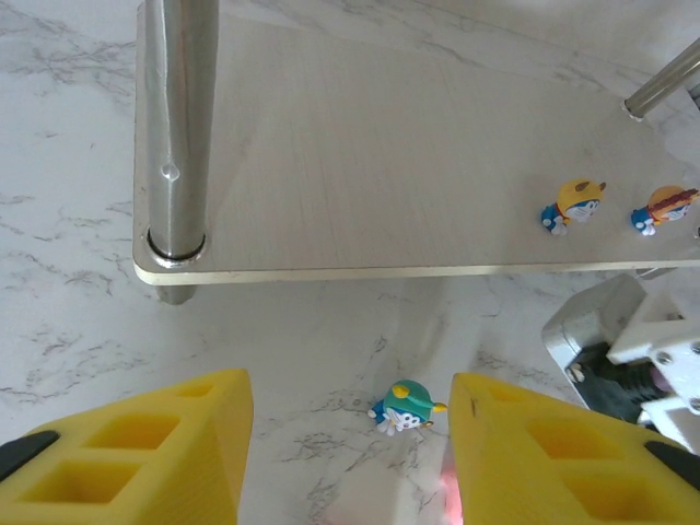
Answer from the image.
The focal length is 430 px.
Prompt: If you trim the photo inward from its right edge, which gets cut off first, the teal toy @ <407, 406> or the leg @ <181, 121>?
Response: The teal toy.

Prompt: From the camera's view, does putting your hand on the right side of the leg @ <181, 121> and pushing move the leg @ <181, 121> toward the teal toy @ <407, 406>?
Response: No.

Prompt: Moving straight from the camera at a steady speed, which of the leg @ <181, 121> or the teal toy @ <407, 406> would be reached later?
Response: The teal toy.

Prompt: Moving the teal toy @ <407, 406> and the leg @ <181, 121> only sideways so that one eclipses the other as seen from the camera, which does the eclipsing, the leg @ <181, 121> or the teal toy @ <407, 406>?
Response: The leg.

